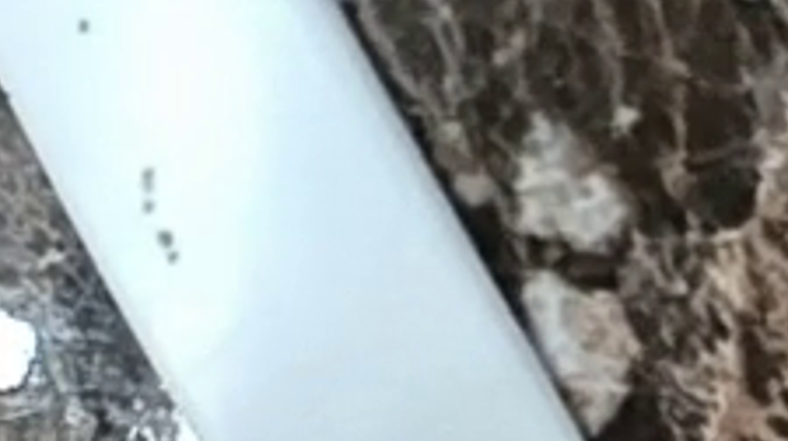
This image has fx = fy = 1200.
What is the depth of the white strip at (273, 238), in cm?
9.8
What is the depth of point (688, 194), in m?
0.09
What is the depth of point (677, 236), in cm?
9.5
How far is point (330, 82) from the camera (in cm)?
9.6
